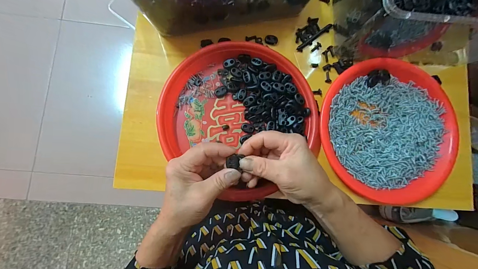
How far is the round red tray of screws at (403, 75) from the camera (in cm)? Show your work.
Opposite edges: (388, 57), (388, 204)
True size ≈ 23.7 cm
Size in pixels = 204 − 57 = 147 px
Focal length ≈ 210 px
Distance from the camera = focal length × true size ÷ size in pixels = 210 × 23.7 ÷ 147 = 33.9 cm
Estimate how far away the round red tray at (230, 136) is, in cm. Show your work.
Opposite edges: (155, 120), (319, 120)
True size ≈ 25.4 cm
Size in pixels = 319 − 155 = 164 px
Distance from the camera = focal length × true size ÷ size in pixels = 210 × 25.4 ÷ 164 = 32.5 cm
